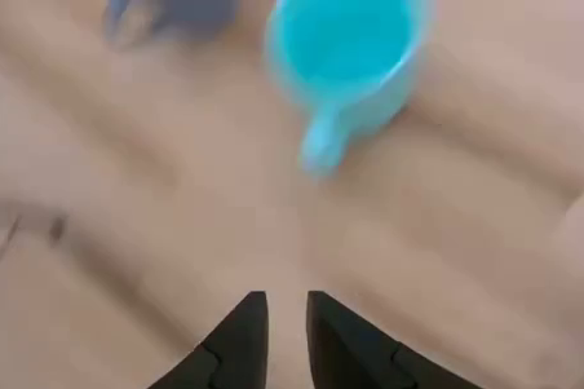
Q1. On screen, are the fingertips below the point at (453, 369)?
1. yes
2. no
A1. 2. no

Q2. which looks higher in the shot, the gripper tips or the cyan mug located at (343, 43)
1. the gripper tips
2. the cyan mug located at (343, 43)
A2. 2. the cyan mug located at (343, 43)

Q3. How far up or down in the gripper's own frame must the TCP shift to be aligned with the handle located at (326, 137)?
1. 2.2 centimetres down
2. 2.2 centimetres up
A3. 2. 2.2 centimetres up

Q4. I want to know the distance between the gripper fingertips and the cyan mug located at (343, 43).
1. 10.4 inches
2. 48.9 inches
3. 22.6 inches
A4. 1. 10.4 inches

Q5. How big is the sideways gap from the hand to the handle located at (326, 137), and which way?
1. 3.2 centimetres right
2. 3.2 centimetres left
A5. 1. 3.2 centimetres right

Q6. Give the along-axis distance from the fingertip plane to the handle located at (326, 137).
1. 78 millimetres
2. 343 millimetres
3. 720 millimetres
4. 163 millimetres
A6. 4. 163 millimetres

